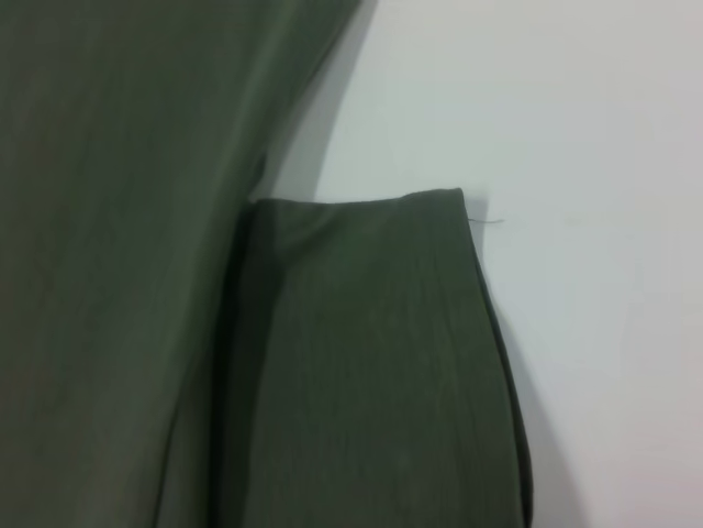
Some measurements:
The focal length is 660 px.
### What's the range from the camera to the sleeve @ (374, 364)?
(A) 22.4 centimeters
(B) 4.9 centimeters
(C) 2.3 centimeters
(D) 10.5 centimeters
A

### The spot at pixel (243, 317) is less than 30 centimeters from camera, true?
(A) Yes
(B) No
A

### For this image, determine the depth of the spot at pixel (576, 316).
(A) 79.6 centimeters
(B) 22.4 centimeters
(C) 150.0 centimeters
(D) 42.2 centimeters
B

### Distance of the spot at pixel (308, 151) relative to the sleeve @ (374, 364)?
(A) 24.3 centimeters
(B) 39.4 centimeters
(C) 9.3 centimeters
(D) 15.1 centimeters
C

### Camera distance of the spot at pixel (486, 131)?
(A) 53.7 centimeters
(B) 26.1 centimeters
B

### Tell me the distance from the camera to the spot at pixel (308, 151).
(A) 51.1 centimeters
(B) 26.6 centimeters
B

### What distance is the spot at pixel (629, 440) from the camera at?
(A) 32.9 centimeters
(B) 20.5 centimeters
B

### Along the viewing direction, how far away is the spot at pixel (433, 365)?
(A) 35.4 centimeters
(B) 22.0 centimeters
B

